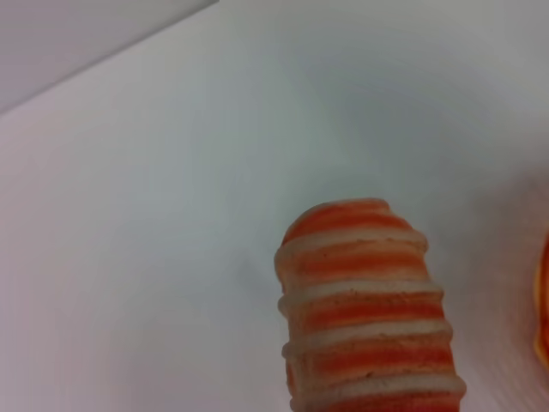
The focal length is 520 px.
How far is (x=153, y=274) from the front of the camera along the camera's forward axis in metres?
0.27

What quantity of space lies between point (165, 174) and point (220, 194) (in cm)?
3.3

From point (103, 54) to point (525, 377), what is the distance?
11.63 inches

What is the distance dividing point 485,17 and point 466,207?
143 millimetres

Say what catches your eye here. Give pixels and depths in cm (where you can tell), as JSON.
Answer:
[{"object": "loaf", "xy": [364, 318]}, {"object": "smooth white table", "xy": [172, 215], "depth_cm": 28.7}]

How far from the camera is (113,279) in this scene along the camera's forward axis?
27.2 centimetres

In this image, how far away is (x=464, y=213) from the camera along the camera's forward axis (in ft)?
0.98

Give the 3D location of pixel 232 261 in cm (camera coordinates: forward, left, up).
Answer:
(27.9, 2.0, -2.8)

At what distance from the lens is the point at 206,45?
33.1 centimetres

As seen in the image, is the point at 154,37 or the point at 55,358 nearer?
the point at 55,358

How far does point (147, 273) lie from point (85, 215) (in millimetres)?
48

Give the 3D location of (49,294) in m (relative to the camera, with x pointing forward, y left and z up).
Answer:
(0.267, 0.111, -0.044)

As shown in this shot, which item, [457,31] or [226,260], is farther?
[457,31]

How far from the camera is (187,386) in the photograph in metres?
0.25

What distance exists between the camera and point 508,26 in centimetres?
35.3

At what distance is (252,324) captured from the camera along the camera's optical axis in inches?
10.52

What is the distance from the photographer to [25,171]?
0.29 meters
